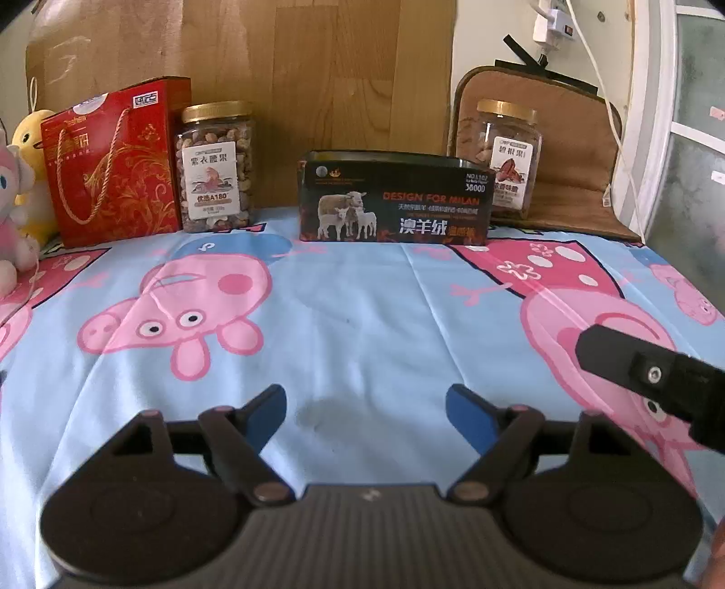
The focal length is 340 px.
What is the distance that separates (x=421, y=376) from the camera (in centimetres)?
18.7

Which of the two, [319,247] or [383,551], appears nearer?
[383,551]

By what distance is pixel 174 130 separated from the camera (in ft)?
0.975

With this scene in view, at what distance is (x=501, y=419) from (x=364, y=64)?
48.6 centimetres

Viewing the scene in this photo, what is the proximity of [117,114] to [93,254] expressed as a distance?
0.169m

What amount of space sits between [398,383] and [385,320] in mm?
57

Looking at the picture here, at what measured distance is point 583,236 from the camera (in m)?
0.403

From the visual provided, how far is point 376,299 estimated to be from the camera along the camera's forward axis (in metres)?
0.248

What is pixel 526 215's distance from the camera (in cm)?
43.2

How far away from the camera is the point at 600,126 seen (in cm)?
45.2

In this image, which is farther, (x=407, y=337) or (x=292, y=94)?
(x=292, y=94)

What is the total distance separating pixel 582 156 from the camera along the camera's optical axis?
488mm

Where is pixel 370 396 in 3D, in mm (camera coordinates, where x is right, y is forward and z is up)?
(0, 173, -44)

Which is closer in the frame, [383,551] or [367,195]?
[383,551]

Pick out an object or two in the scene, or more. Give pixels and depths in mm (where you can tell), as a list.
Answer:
- red gift bag [113,165]: 286 mm
- black tin box [393,199]: 316 mm
- blue cloth [362,317]: 228 mm
- white cable [602,86]
- brown cushion [566,150]: 478 mm
- gold-lidded nut jar [216,167]: 320 mm

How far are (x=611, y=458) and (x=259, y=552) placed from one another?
0.243ft

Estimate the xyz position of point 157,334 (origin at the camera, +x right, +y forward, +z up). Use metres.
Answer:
(-0.147, 0.199, -0.016)

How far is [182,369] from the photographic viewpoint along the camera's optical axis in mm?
177
